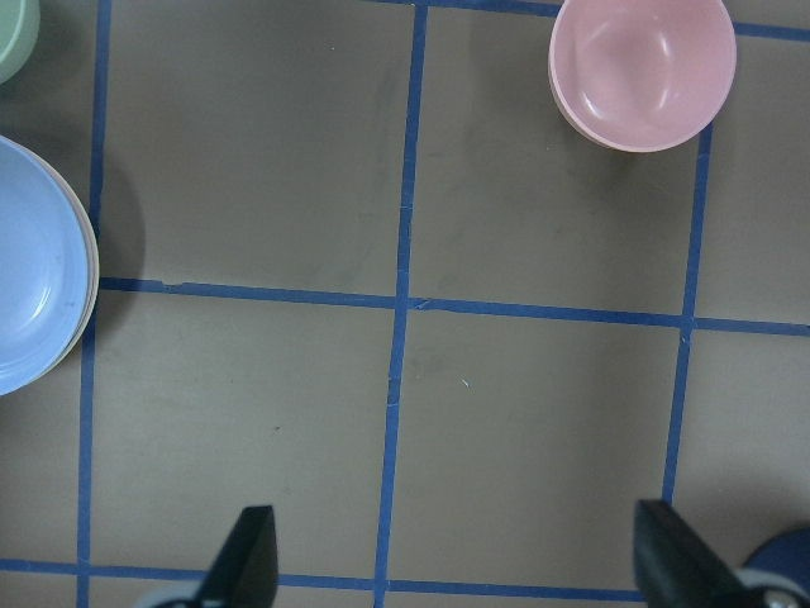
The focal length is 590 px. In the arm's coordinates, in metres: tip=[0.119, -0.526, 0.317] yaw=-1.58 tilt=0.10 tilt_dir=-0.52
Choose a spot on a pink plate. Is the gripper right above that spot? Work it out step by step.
Pink plate: at (639, 69)
Going straight down, the gripper lands at: (407, 370)
Offset right in the image ~ 0.189 m
Offset up in the image ~ 0.237 m
Image right, in the arm's axes = (cos(yaw), sin(yaw)) = (cos(-1.58), sin(-1.58)) = (-0.009, -1.000)
Image up, in the arm's axes = (-sin(yaw), cos(yaw)) = (1.000, -0.009)
Move = offset right * image right + offset up * image up = 0.189 * (-0.009, -1.000) + 0.237 * (1.000, -0.009) = (0.235, -0.191) m
Target = tip + move = (0.119, -0.526) + (0.235, -0.191) = (0.354, -0.717) m
Distance to move = sqrt(0.235**2 + (-0.191)**2) = 0.303 m
Lined up (within 0.02 m)? 0.303 >= 0.02, so no
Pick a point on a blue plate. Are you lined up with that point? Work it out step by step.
Blue plate: at (43, 247)
Going straight down, the gripper lands at: (407, 370)
Offset right in the image ~ -0.280 m
Offset up in the image ~ 0.104 m
Image right, in the arm's axes = (cos(yaw), sin(yaw)) = (cos(-1.58), sin(-1.58)) = (-0.009, -1.000)
Image up, in the arm's axes = (-sin(yaw), cos(yaw)) = (1.000, -0.009)
Move = offset right * image right + offset up * image up = -0.280 * (-0.009, -1.000) + 0.104 * (1.000, -0.009) = (0.107, 0.279) m
Target = tip + move = (0.119, -0.526) + (0.107, 0.279) = (0.226, -0.247) m
Distance to move = sqrt(0.107**2 + 0.279**2) = 0.299 m
Lined up (within 0.02 m)? 0.299 >= 0.02, so no
